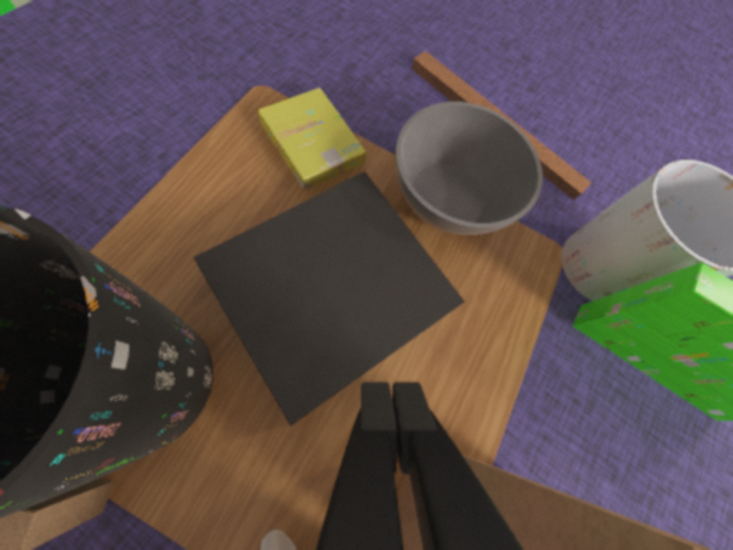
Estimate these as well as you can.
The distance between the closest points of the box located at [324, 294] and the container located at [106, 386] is 0.022m.
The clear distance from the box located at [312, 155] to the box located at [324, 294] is 0.022m.
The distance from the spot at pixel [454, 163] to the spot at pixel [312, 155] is 0.134m.
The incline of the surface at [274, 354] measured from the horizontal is 0°.
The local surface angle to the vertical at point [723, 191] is 1°.
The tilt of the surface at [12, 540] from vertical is 90°.
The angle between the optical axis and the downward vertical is 21°.
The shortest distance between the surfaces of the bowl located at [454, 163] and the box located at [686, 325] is 0.092m.
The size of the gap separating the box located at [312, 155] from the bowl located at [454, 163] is 0.034m.
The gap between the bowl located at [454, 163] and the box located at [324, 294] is 0.012m.
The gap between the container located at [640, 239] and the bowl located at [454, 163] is 0.054m.
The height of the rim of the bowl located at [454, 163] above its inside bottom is 0.049m.
